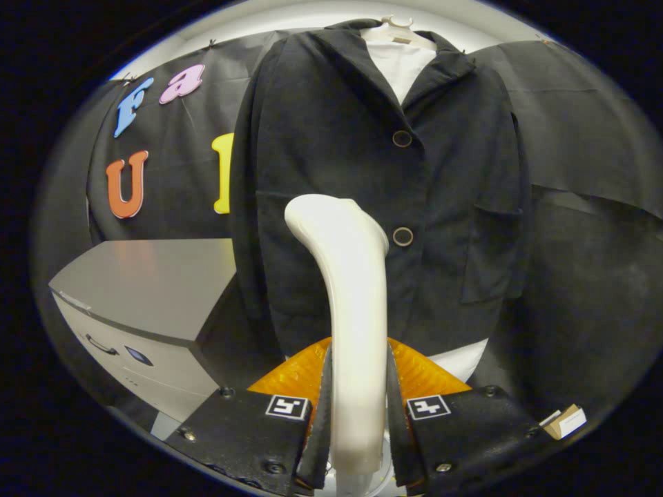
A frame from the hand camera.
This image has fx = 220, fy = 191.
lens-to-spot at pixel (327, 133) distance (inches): 8.3
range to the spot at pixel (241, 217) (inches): 10.3
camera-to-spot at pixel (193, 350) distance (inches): 6.9
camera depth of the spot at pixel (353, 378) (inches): 3.8
